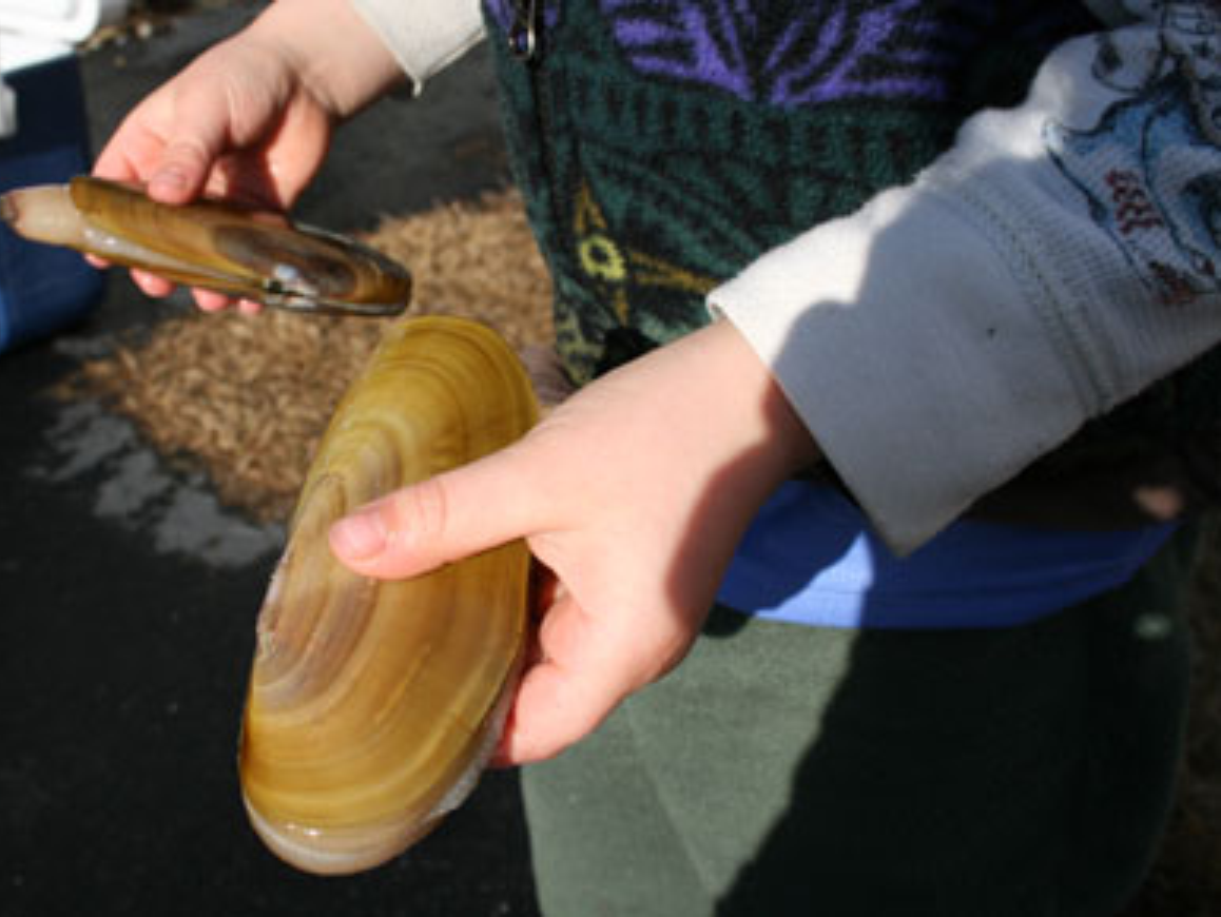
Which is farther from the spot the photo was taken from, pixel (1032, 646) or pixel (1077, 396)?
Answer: pixel (1032, 646)
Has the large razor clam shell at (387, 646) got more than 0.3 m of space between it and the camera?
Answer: Yes.
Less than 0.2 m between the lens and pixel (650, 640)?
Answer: No.
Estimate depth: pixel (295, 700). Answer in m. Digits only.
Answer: 0.525
